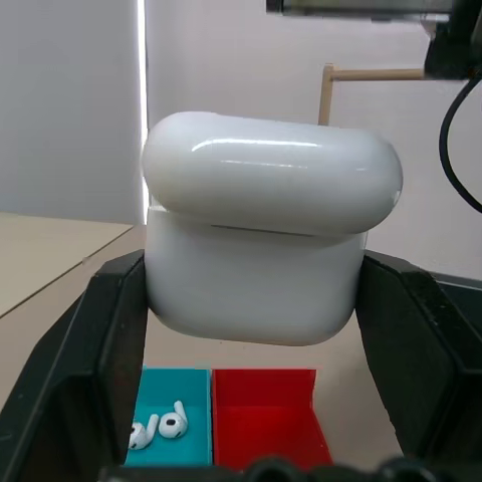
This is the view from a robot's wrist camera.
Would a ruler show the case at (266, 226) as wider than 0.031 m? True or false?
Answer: true
